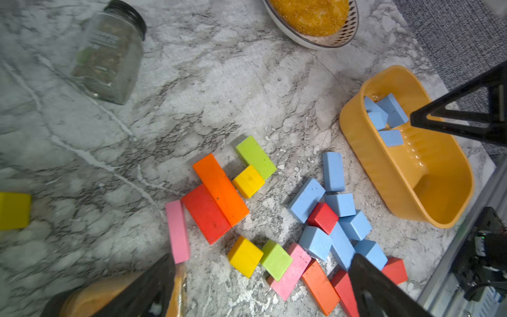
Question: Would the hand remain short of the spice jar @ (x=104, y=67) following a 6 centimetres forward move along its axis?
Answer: Yes

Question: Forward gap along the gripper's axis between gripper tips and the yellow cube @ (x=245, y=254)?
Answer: 7.1 centimetres

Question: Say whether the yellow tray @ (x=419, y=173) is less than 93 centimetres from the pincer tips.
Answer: Yes

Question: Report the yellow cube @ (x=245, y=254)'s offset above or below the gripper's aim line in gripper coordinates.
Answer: 8.9 centimetres down

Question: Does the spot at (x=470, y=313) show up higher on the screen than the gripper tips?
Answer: No

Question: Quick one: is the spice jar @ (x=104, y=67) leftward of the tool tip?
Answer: Yes

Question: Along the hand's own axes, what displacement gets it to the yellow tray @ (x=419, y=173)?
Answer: 32.0 centimetres right, 9.1 centimetres down, 24.1 centimetres forward

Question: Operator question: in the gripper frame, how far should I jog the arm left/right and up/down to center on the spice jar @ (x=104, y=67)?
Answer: 16.1 centimetres left, 8.6 centimetres up

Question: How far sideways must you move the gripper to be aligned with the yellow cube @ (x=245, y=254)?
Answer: 1.5 centimetres left

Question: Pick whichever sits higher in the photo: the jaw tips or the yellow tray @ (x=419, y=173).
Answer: The yellow tray @ (x=419, y=173)

